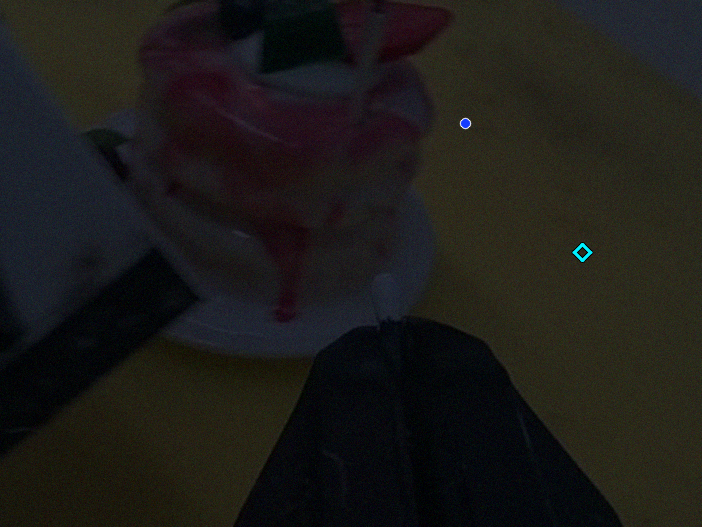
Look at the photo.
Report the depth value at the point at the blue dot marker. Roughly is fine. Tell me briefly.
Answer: I'd estimate 36 centimeters.
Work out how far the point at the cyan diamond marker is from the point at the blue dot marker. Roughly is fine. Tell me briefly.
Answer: It's about 8 centimeters.
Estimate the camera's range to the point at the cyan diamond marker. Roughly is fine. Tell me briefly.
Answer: Estimated at 31 centimeters.
